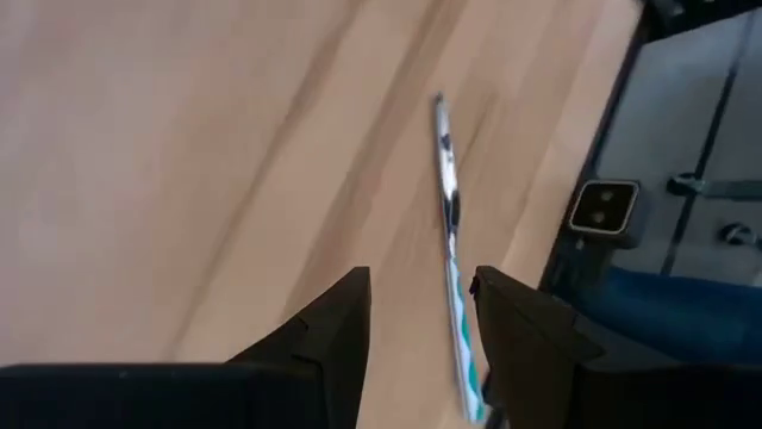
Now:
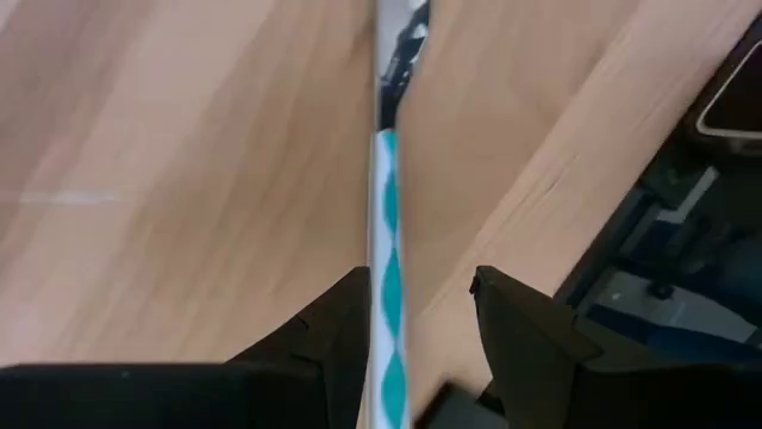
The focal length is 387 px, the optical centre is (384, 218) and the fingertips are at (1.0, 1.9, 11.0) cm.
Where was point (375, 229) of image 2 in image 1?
[454, 302]
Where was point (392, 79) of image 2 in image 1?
[451, 226]
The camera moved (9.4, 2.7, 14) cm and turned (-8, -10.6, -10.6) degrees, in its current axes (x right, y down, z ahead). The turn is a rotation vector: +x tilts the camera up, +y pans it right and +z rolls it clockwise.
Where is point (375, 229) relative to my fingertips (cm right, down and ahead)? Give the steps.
Same point in image 1: (454, 302)
Lens distortion: small
Corrected for the turn = (454, 302) rotated by (8, 10.6, 10.6) degrees = (516, 268)
Disparity in x = 516 − 375 = 141 px
Pixels from centre = 516 − 384 = 132 px
Depth = (focal length × move right − pixels from centre × move ahead) / disparity = (387 × 9.4 − 132 × 14) / 141 = (3637.8 − 1848) / 141 = 1789.8 / 141 = 12.7 cm
Right of the camera = (x − centre x) × depth / focal length = (375 − 384) × 12.7 / 387 = -0.3 cm
Down from the camera = (y − centre y) × depth / focal length = (229 − 218) × 12.7 / 387 = 0.4 cm
Offset = (right, down, depth) − fingertips = (-0.3, 0.4, 12.7) − (1.0, 1.9, 11.0) = (-1.3, -1.5, 1.7) cm
If I closed now, would that point be between the fingertips? no
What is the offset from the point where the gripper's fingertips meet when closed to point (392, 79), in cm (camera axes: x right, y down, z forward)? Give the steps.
Same point in image 1: (451, 226)
Lens distortion: small
Corrected for the turn = (451, 226) rotated by (8, 10.6, 10.6) degrees = (531, 191)
Disparity in x = 531 − 392 = 139 px
Pixels from centre = 531 − 384 = 147 px
Depth = (focal length × move right − pixels from centre × move ahead) / disparity = (387 × 9.4 − 147 × 14) / 139 = (3637.8 − 2058) / 139 = 1579.8 / 139 = 11.4 cm
Right of the camera = (x − centre x) × depth / focal length = (392 − 384) × 11.4 / 387 = 0.2 cm
Down from the camera = (y − centre y) × depth / focal length = (79 − 218) × 11.4 / 387 = -4.1 cm
Offset = (right, down, depth) − fingertips = (0.2, -4.1, 11.4) − (1.0, 1.9, 11.0) = (-0.8, -6.0, 0.4) cm
If I closed now, would that point be between the fingertips? no
